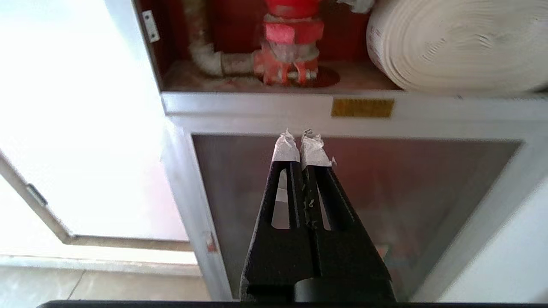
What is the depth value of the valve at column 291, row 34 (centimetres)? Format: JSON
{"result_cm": 40.1}
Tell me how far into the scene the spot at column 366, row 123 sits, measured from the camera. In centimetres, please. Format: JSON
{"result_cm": 43.4}
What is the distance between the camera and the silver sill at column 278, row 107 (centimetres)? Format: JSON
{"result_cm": 42.8}
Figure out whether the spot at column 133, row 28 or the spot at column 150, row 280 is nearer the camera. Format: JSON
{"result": "spot at column 133, row 28"}
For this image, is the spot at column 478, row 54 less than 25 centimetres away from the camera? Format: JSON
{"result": false}
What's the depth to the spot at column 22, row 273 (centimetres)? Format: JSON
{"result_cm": 120.4}
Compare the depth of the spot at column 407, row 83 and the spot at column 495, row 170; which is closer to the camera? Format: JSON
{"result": "spot at column 407, row 83"}
